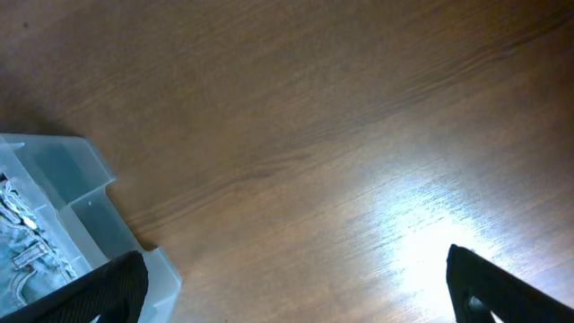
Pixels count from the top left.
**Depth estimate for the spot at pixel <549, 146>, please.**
I'd estimate 37.2 centimeters.

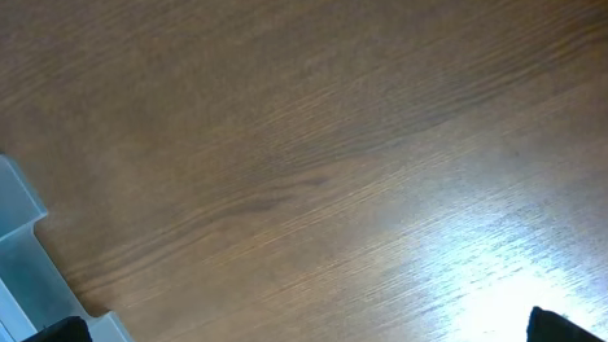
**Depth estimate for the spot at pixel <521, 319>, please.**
I'd estimate 39.3 centimeters.

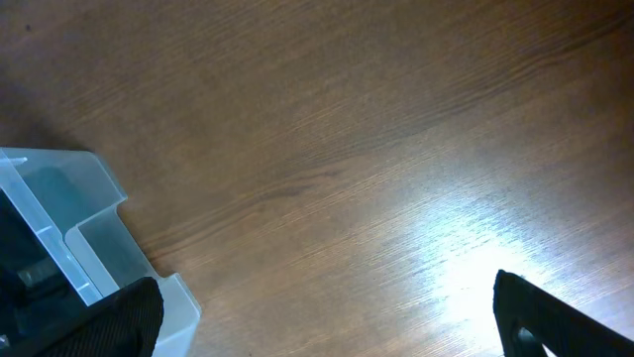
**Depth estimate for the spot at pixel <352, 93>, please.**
I'd estimate 35.5 centimeters.

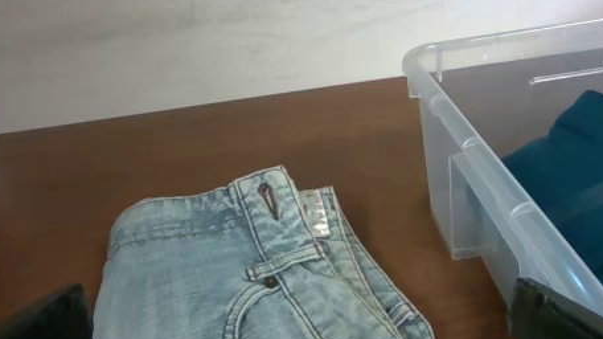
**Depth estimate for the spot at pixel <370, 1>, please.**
I'd estimate 55.3 centimeters.

